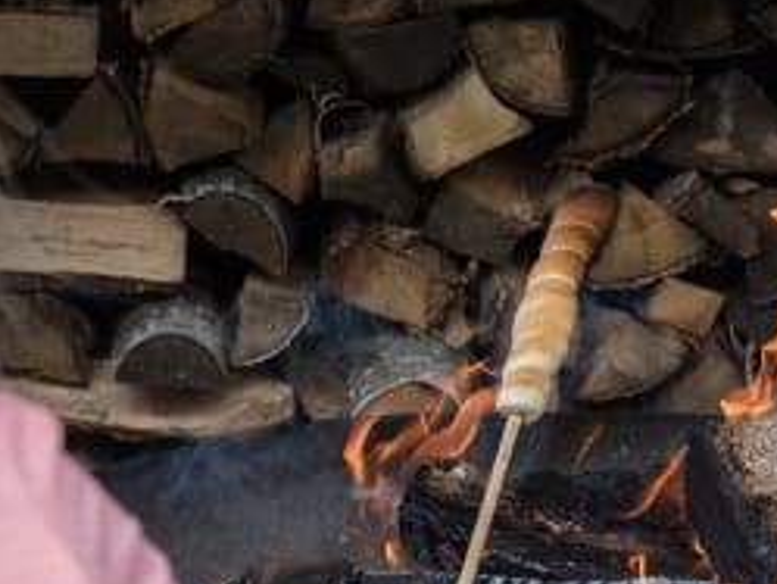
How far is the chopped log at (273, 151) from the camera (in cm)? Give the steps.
Edges: (312, 104), (256, 180)
Real size ≈ 11.3 cm
Size in the image = √((312 - 256)² + (180 - 104)²) = 94 px
Focal length ≈ 2010 px
Distance = focal length × real size / size in the image = 2010 × 11.3 / 94 = 241.6 cm
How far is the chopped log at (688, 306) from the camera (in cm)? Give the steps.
Edges: (649, 291), (717, 323)
Real size ≈ 9.3 cm
Size in the image = √((717 - 649)² + (323 - 291)²) = 75 px
Distance = focal length × real size / size in the image = 2010 × 9.3 / 75 = 249.2 cm
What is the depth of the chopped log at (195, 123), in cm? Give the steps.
Edges: (142, 114), (263, 114)
Real size ≈ 14.3 cm
Size in the image = 263 - 142 = 121 px
Distance = focal length × real size / size in the image = 2010 × 14.3 / 121 = 237.5 cm
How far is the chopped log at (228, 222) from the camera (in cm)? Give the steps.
Edges: (174, 188), (288, 274)
Real size ≈ 17.3 cm
Size in the image = √((288 - 174)² + (274 - 188)²) = 143 px
Distance = focal length × real size / size in the image = 2010 × 17.3 / 143 = 243.2 cm
